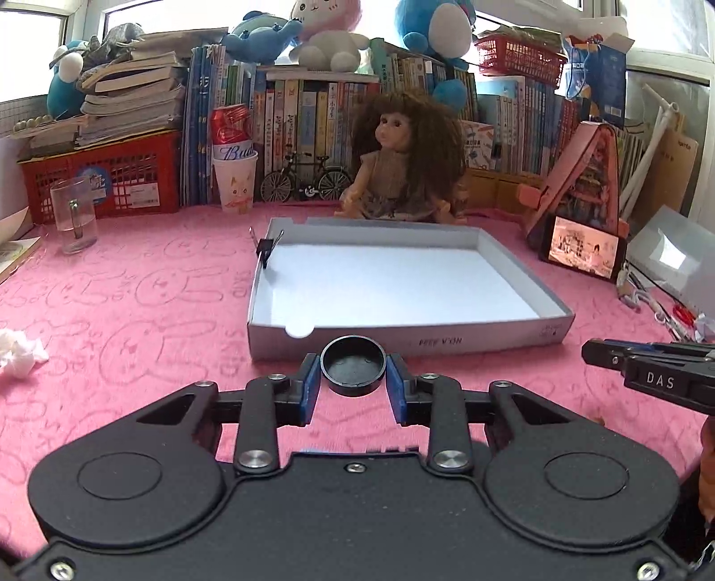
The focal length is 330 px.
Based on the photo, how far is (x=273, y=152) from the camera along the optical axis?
22.87 inches

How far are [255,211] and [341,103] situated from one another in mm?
258

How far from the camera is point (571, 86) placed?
24.46 inches

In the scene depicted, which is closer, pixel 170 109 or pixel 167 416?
pixel 167 416

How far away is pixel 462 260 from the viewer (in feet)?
1.447

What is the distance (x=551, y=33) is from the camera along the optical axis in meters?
0.413

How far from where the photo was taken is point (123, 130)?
43.2 centimetres

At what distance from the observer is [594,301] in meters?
0.380

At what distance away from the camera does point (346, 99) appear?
0.560 meters

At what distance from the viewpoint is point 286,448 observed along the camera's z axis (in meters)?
0.184

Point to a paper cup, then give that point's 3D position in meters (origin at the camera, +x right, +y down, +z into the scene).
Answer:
(235, 179), at (-0.194, -0.165, 0.499)

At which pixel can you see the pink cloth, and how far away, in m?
(135, 313), 0.274 m

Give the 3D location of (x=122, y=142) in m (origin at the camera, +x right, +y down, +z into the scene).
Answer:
(-0.410, -0.244, 0.443)

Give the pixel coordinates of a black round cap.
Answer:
(353, 365)

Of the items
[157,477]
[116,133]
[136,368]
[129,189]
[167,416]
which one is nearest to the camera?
[157,477]

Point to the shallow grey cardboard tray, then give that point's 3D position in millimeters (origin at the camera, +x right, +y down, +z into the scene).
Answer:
(447, 341), at (75, 49, 261)

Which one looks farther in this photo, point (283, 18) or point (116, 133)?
point (283, 18)

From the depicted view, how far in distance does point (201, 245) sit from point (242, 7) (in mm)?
611

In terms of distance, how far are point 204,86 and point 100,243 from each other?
1.022ft

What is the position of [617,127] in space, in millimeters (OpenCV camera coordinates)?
(673, -397, 588)

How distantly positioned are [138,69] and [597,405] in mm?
770
